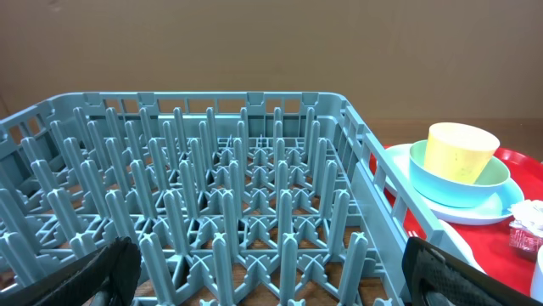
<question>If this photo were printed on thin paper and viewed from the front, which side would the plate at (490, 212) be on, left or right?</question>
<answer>Right</answer>
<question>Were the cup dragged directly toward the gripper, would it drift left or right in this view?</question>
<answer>Left</answer>
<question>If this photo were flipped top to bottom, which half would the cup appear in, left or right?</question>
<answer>Right</answer>
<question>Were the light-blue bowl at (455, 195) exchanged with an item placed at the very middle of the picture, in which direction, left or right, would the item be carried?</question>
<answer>Right</answer>
